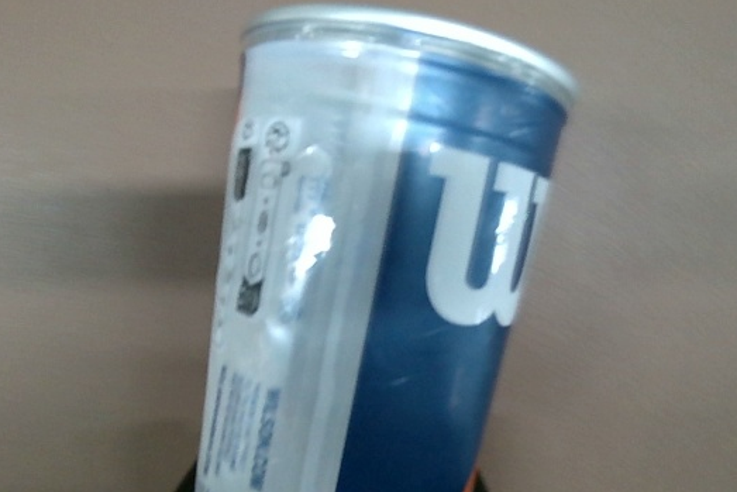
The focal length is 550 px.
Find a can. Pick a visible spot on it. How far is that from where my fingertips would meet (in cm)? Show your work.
Where the fingertips would meet: pixel (336, 468), depth ≈ 16.4 cm
Can: pixel (395, 141), depth ≈ 9.0 cm
Ahead = object depth − fingertip depth = 9.0 − 16.4 = -7.4 cm
Right of the fingertips ≈ 1.5 cm
Down from the fingertips ≈ -8.1 cm
Straight-line distance = √(ahead² + right² + down²) = √((-7.4)² + 1.5² + (-8.1)²) = 11.1 cm
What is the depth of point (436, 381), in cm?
10.0
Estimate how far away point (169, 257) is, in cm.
17.5
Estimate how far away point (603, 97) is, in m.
0.166
